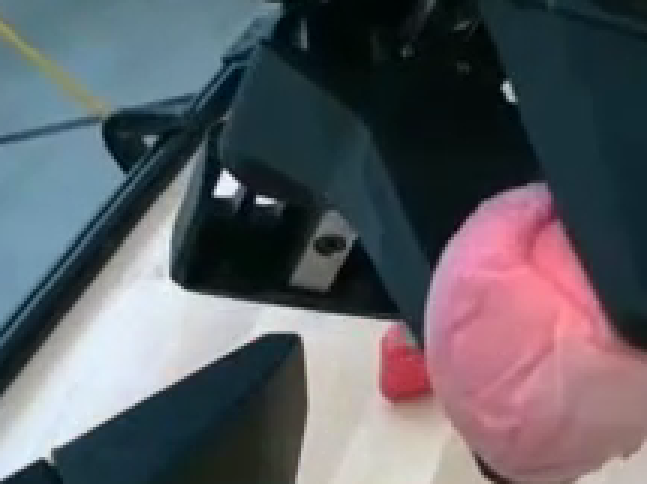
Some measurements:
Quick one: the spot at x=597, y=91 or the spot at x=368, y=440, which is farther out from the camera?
The spot at x=368, y=440
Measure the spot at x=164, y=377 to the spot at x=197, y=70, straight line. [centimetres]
299.5 cm
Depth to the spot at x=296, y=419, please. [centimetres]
10.8 cm
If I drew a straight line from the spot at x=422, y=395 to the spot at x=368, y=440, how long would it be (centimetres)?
2.9 cm
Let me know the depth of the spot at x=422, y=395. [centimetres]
41.4 cm
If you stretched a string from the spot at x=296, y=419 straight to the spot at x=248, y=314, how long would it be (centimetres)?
42.4 cm
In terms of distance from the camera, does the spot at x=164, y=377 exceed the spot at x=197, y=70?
No
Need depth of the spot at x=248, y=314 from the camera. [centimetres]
53.0 cm
